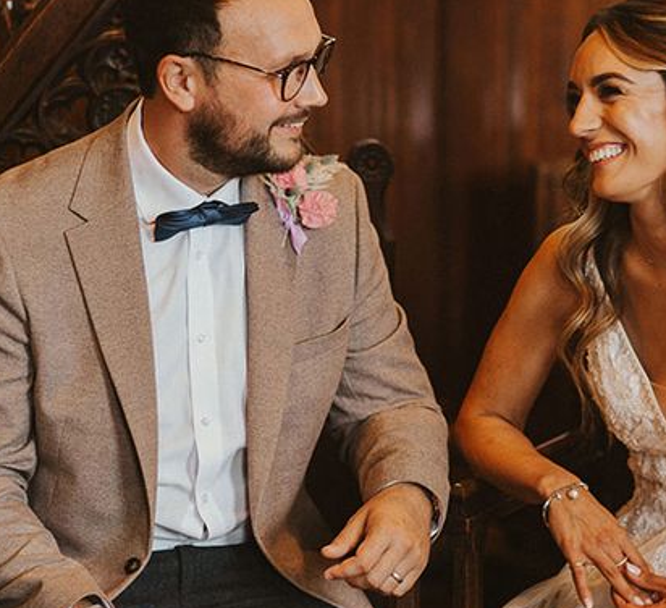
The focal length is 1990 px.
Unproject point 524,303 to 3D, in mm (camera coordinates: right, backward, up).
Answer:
(321, -3328, 1)

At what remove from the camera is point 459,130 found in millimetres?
5339

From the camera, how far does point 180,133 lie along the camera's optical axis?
10.0 ft

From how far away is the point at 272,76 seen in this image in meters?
3.00

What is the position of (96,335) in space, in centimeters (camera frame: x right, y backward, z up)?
(-35, -298, -5)

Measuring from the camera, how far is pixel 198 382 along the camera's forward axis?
304cm

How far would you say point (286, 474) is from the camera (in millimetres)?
3092

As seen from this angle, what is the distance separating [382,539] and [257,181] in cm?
63

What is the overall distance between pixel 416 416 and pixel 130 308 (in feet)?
1.63

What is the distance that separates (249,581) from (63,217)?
0.62 m

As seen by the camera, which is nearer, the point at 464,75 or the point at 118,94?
the point at 118,94

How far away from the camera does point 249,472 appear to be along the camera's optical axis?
3.02 meters

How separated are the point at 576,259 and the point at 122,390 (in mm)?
805

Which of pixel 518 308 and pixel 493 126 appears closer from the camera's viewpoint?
pixel 518 308

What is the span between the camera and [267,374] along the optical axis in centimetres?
304

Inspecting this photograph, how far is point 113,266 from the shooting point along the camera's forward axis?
9.85ft

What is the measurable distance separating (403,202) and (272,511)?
7.81ft

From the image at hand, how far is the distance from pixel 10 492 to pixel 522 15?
2754mm

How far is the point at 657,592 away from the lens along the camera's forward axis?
2.96 m

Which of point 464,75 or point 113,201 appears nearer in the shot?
point 113,201

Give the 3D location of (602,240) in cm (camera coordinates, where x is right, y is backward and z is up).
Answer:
(45, -330, 11)
